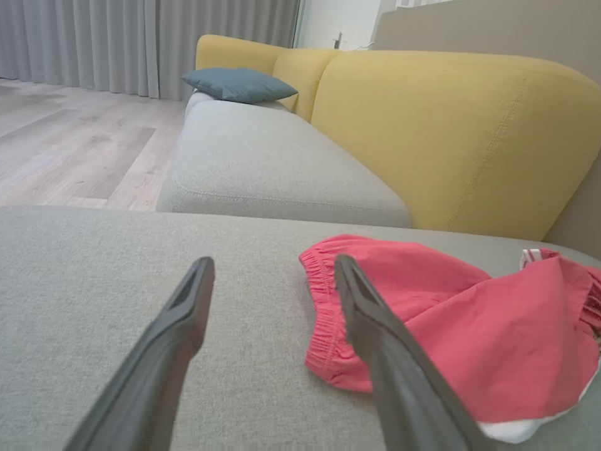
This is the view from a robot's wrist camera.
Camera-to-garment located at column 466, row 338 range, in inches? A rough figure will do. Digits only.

9

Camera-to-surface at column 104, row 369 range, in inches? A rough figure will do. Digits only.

7

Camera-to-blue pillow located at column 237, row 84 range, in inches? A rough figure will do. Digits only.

62

